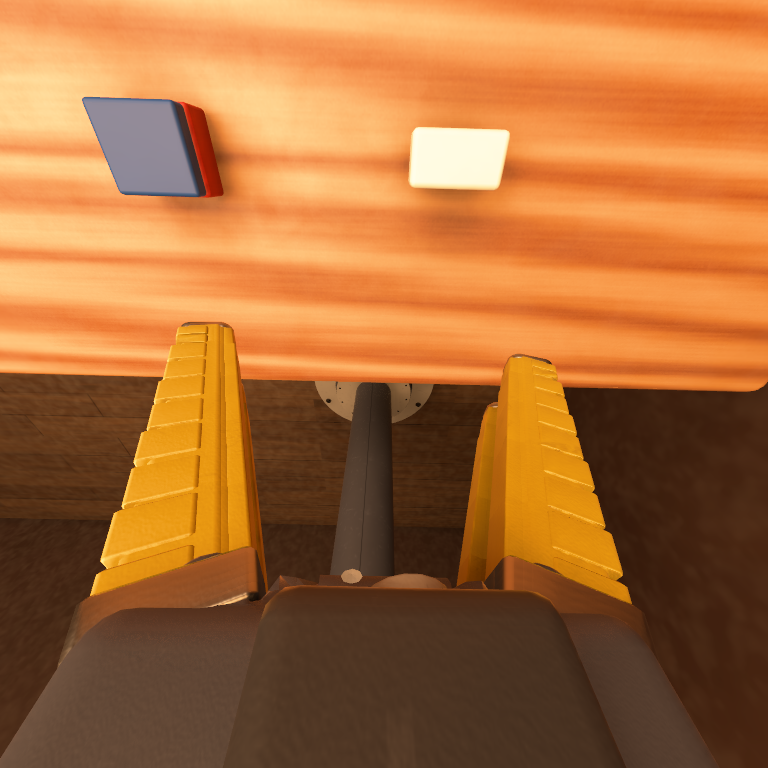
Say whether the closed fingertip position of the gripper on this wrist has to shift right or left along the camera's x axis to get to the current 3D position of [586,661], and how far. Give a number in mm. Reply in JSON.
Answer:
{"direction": "right", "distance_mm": 36}

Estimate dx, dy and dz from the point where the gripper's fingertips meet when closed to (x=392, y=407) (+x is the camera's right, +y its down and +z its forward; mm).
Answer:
(43, 107, 1151)

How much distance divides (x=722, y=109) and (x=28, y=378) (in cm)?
226.2

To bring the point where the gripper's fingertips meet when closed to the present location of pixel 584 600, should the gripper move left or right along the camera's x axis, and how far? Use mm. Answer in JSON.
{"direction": "right", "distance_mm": 42}

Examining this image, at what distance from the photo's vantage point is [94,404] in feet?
4.870

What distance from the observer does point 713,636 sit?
671 mm

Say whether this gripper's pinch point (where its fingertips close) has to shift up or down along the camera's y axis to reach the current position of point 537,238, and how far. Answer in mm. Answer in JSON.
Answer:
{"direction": "up", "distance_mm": 126}

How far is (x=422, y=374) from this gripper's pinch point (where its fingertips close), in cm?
20.7

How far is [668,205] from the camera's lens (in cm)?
24.8

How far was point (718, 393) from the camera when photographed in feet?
2.209

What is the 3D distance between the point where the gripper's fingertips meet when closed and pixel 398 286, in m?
0.170

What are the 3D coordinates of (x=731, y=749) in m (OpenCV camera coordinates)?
(0.742, 0.781, 0.632)

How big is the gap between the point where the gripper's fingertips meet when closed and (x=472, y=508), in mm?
73

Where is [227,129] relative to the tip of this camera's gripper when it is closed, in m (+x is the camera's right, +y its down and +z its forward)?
(-0.112, -0.187, 0.075)

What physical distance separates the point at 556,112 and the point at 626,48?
48mm

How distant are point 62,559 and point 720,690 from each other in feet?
10.109

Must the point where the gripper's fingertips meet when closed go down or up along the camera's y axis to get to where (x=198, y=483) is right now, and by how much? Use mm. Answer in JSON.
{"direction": "down", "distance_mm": 25}

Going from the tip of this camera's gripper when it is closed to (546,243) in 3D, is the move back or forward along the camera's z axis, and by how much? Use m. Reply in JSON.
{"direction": "forward", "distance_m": 0.119}

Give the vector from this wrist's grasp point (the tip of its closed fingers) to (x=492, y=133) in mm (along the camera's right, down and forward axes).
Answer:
(73, -152, 37)

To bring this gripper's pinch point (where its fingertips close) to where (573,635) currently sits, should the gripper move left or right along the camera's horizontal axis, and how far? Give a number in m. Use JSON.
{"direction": "right", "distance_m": 0.036}
